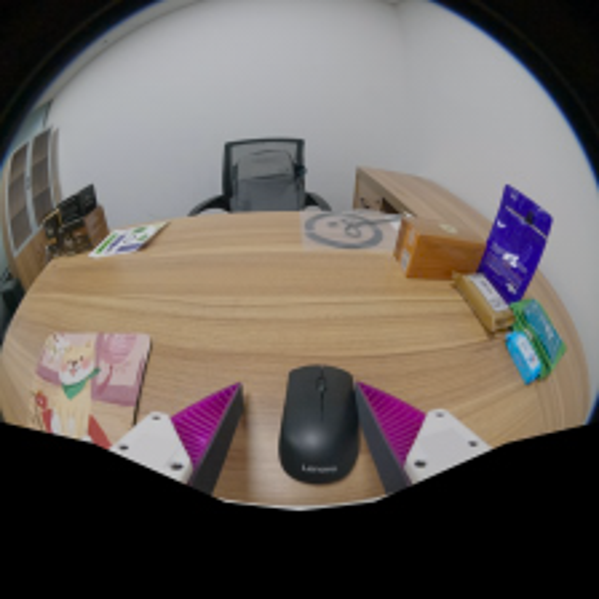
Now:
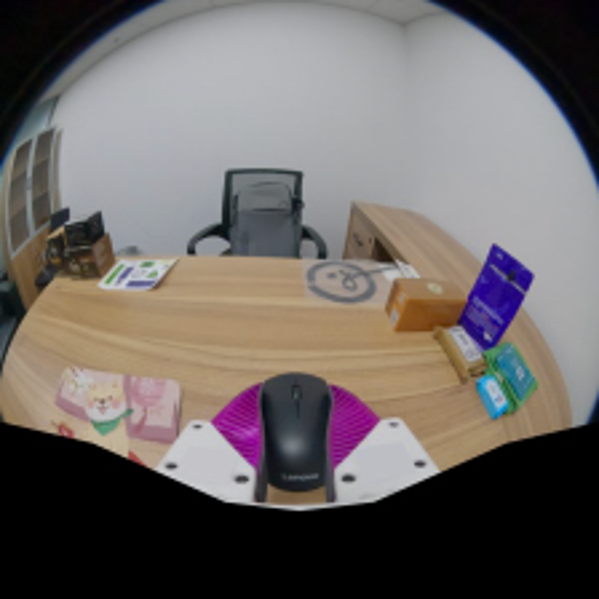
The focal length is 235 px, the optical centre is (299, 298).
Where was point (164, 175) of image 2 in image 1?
[164, 156]
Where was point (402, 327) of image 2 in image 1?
[414, 273]
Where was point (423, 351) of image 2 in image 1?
[442, 300]
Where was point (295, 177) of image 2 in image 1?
[296, 145]
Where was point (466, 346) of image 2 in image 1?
[491, 295]
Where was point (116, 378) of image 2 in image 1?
[90, 338]
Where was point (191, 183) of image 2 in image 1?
[191, 161]
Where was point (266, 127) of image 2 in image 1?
[264, 100]
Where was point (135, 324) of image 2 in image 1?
[117, 284]
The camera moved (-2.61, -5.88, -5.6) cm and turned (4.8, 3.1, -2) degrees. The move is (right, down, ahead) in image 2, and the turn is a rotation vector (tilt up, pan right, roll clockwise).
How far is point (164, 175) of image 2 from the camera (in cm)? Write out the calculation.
Match in image 1: (164, 156)
Lens distortion: too large to triangulate
Estimated depth ≈ 131.3 cm
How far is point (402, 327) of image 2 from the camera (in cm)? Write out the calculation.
Match in image 1: (414, 273)
Lens distortion: too large to triangulate
Estimated depth ≈ 39.4 cm
